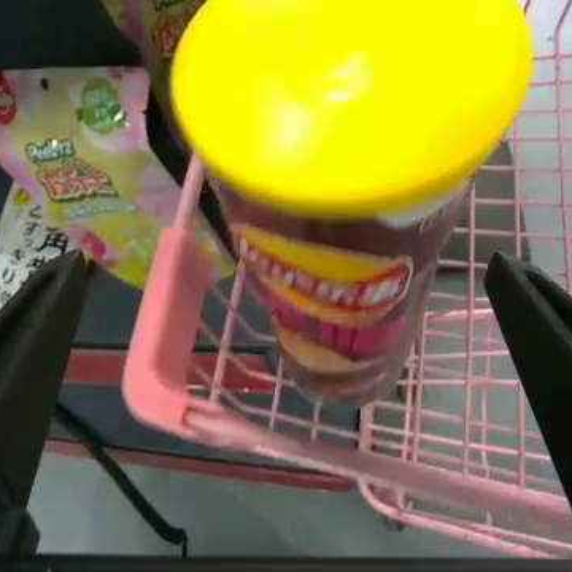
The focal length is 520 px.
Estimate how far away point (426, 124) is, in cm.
9.2
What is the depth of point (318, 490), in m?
0.832
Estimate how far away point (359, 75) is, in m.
0.097
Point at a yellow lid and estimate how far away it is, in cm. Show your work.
Position in the image: (347, 97)
Opposite edges: (175, 108), (517, 108)
Apparent size = 517 - 175 = 342 px
Real size ~ 6.3 cm
Depth = focal length * real size / apparent size = 520 * 6.3 / 342 = 9.6 cm
